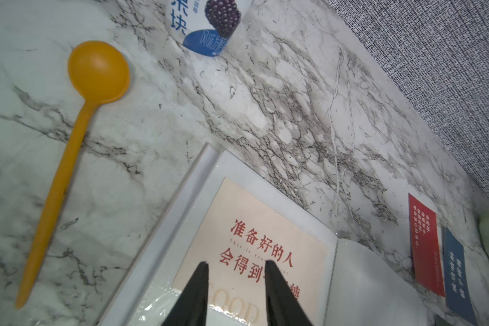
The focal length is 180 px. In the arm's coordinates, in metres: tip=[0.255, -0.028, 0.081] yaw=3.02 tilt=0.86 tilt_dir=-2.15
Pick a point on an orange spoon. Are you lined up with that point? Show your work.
Orange spoon: pixel (78, 140)
Where the gripper would land if it went straight down: (234, 269)
Offset right in the image ≈ -0.092 m
Offset up in the image ≈ 0.074 m
Image right, in the arm's axes = (cos(yaw), sin(yaw)) = (cos(3.02), sin(3.02)) = (-0.993, 0.121)
Image up, in the arm's axes = (-sin(yaw), cos(yaw)) = (-0.121, -0.993)
Move = offset right × image right + offset up × image up = -0.092 × (-0.993, 0.121) + 0.074 × (-0.121, -0.993) = (0.082, -0.085) m
Goal = tip + move = (0.255, -0.028) + (0.082, -0.085) = (0.337, -0.113) m
Distance to move = √(0.082² + (-0.085)²) = 0.118 m
Lined up (within 0.02 m)? 0.118 ≥ 0.02, so no
